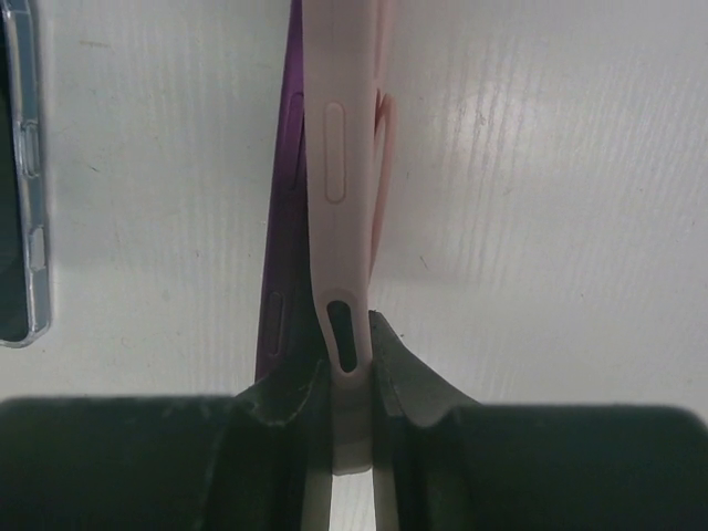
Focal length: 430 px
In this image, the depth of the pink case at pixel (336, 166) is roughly 3.2 inches.
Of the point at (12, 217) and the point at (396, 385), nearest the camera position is the point at (396, 385).
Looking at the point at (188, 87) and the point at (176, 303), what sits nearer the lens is the point at (188, 87).
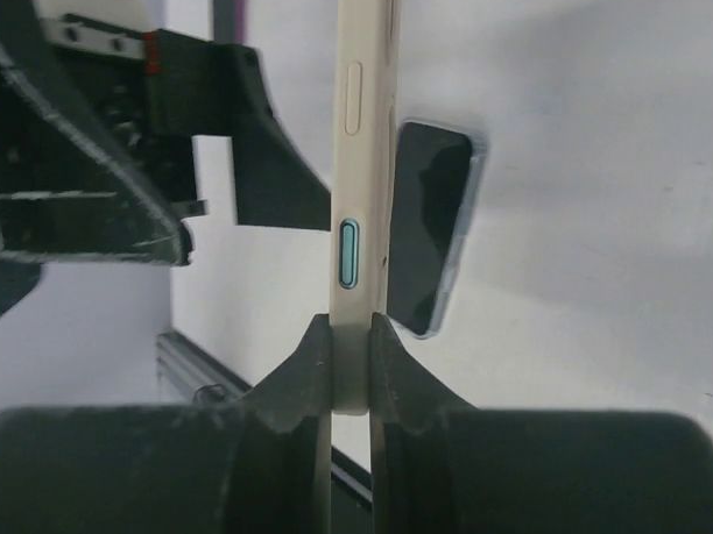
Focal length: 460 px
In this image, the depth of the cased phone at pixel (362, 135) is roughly 4.5 inches.
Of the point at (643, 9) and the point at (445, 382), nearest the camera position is the point at (643, 9).
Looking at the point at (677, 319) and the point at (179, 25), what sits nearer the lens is the point at (677, 319).
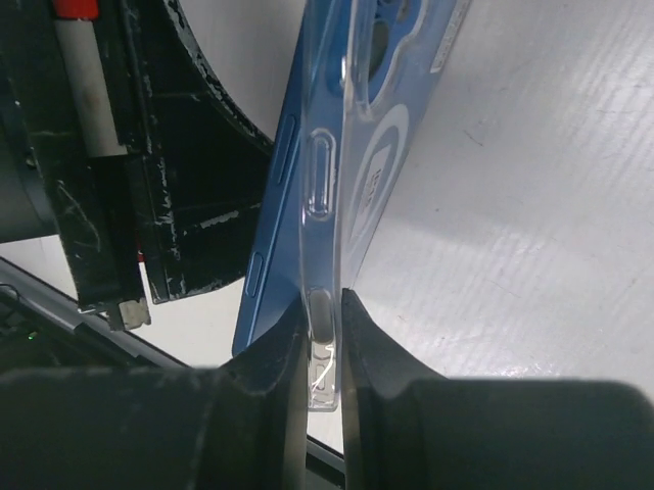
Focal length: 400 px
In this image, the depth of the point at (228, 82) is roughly 6.5 inches.
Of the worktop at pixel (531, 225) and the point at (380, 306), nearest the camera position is the worktop at pixel (531, 225).
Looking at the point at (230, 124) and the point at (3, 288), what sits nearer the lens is the point at (230, 124).
